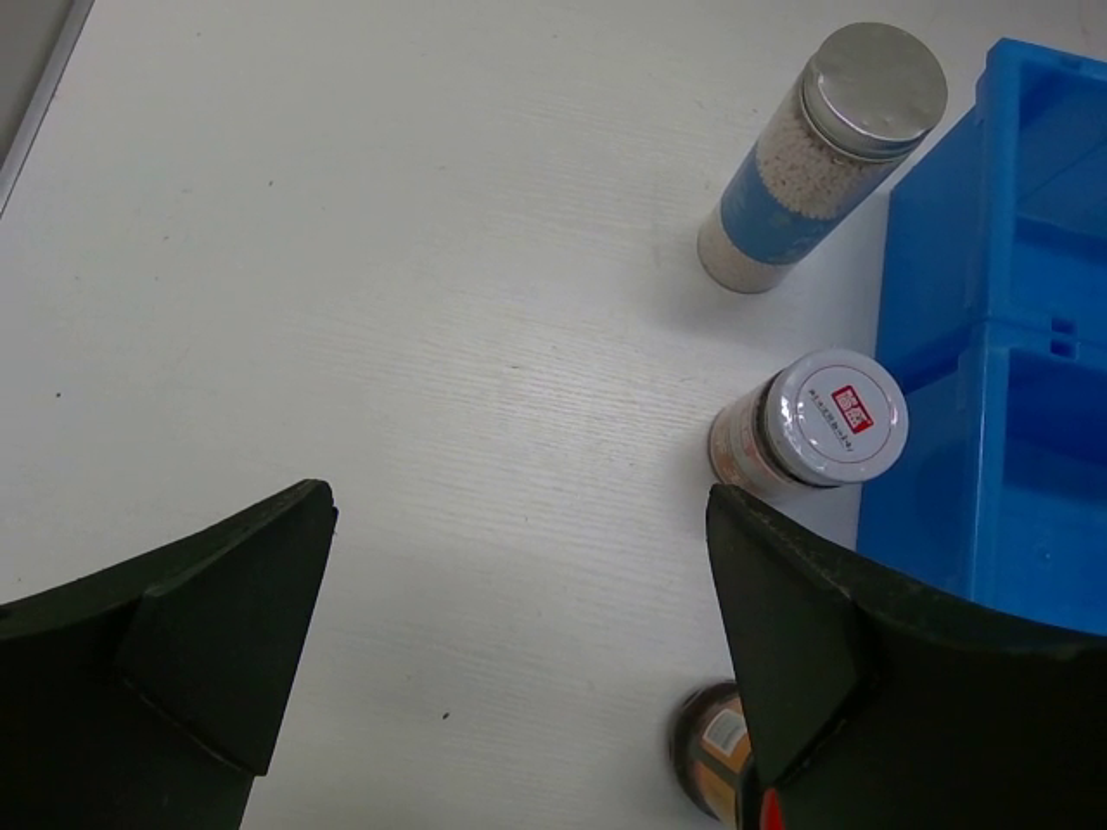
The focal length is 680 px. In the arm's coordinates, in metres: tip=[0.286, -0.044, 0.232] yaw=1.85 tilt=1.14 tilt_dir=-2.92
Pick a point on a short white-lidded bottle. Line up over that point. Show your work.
Short white-lidded bottle: at (824, 424)
Spot straight below the gripper: (480, 557)
Offset right in the image ~ 0.144 m
Offset up in the image ~ 0.053 m
Image right, in the arm's axes = (cos(yaw), sin(yaw)) = (cos(1.85), sin(1.85)) = (-0.276, 0.961)
Image up, in the arm's axes = (-sin(yaw), cos(yaw)) = (-0.961, -0.276)
Move = offset right * image right + offset up * image up = 0.144 * (-0.276, 0.961) + 0.053 * (-0.961, -0.276) = (-0.091, 0.124) m
New position = tip + move = (0.286, -0.044) + (-0.091, 0.124) = (0.195, 0.080) m
Distance to move = sqrt((-0.091)**2 + 0.124**2) = 0.154 m
Lined up before moving (within 0.02 m)? 0.154 >= 0.02, so no
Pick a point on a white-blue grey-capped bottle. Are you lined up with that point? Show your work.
White-blue grey-capped bottle: at (867, 99)
Spot straight below the gripper: (480, 557)
Offset right in the image ~ 0.143 m
Offset up in the image ~ 0.172 m
Image right, in the arm's axes = (cos(yaw), sin(yaw)) = (cos(1.85), sin(1.85)) = (-0.276, 0.961)
Image up, in the arm's axes = (-sin(yaw), cos(yaw)) = (-0.961, -0.276)
Move = offset right * image right + offset up * image up = 0.143 * (-0.276, 0.961) + 0.172 * (-0.961, -0.276) = (-0.205, 0.090) m
New position = tip + move = (0.286, -0.044) + (-0.205, 0.090) = (0.081, 0.046) m
Distance to move = sqrt((-0.205)**2 + 0.090**2) = 0.224 m
Lined up (within 0.02 m)? 0.224 >= 0.02, so no
